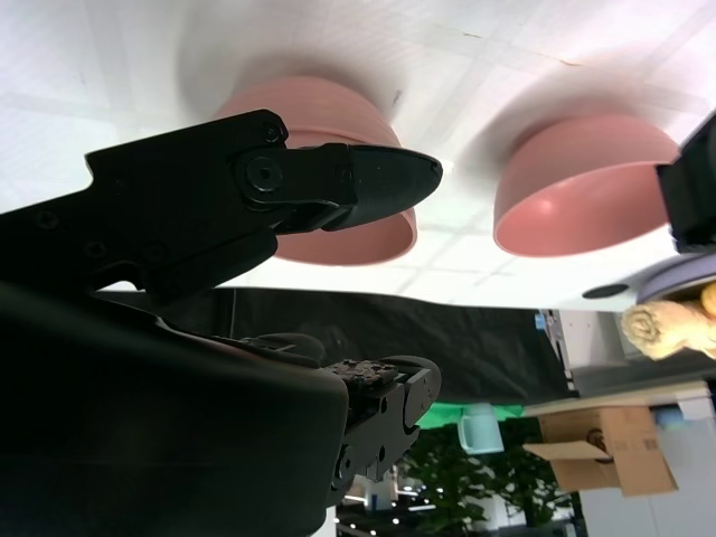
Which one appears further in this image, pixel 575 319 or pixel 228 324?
pixel 575 319

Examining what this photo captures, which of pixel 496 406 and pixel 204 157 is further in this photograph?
pixel 496 406

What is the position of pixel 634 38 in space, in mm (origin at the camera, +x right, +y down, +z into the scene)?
(134, -114, 213)

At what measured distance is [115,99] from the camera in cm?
22.9

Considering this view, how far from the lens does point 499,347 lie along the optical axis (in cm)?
90.2

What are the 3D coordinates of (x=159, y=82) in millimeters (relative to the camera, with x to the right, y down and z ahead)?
(-102, -96, 221)

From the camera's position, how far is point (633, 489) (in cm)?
165.9

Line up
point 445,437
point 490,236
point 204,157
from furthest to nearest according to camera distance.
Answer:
point 445,437
point 490,236
point 204,157

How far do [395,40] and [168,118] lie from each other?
0.132 meters

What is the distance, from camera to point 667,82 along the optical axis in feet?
0.792

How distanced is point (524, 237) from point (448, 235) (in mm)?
100

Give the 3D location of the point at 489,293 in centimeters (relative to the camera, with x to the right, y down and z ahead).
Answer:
(16.8, 2.9, 57.8)

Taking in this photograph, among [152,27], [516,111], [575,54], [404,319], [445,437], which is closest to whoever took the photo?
[152,27]

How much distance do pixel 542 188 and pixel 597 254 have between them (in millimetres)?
287

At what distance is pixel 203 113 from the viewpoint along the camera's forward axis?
24.3 centimetres

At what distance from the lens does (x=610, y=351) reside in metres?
1.739

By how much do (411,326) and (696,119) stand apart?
640 millimetres

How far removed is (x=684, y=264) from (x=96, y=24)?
58.2 cm

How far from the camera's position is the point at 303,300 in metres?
0.833

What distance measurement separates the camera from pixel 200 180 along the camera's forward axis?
8.0cm

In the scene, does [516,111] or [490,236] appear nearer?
[516,111]

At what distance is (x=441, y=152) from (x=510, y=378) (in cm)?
72.3

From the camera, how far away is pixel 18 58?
0.202 metres
